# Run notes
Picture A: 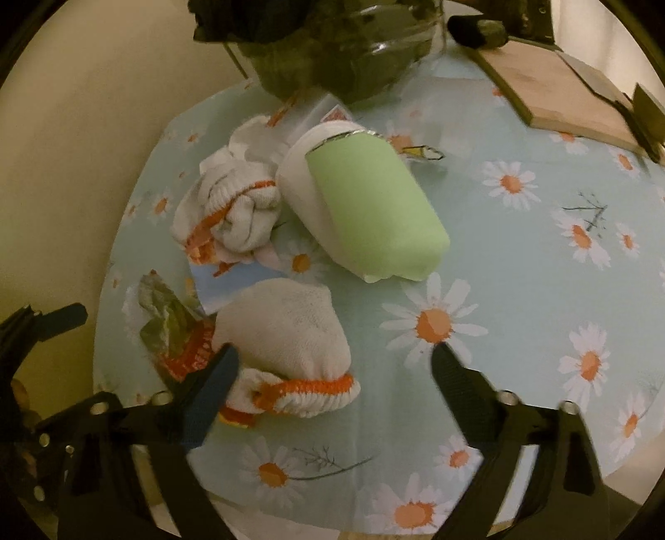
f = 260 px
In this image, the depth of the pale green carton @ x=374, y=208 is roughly 0.11m.
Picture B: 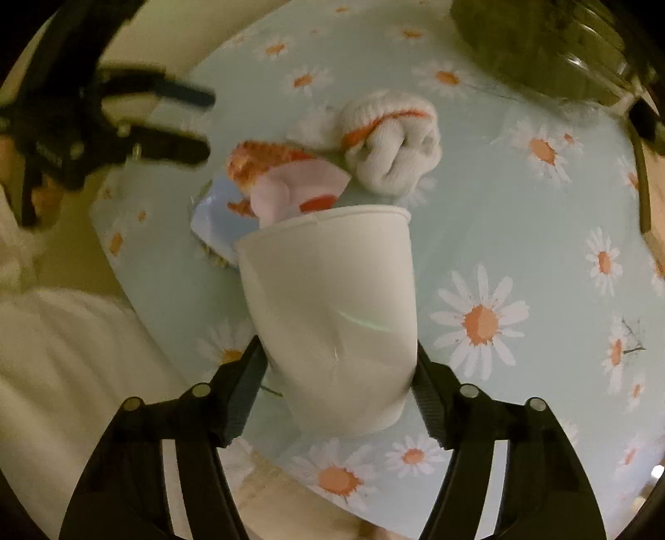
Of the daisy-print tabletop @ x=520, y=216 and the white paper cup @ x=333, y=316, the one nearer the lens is the white paper cup.
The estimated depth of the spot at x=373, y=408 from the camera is 0.09m.
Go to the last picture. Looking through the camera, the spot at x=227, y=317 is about 0.16m away.
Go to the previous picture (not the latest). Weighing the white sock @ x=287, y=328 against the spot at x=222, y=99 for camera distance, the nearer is the white sock @ x=287, y=328.
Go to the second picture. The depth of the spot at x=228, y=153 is 0.18m.
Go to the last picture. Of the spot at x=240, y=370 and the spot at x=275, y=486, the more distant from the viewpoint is the spot at x=275, y=486.
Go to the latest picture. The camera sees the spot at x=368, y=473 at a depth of 0.13m.
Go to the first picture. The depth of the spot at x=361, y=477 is 0.13m.
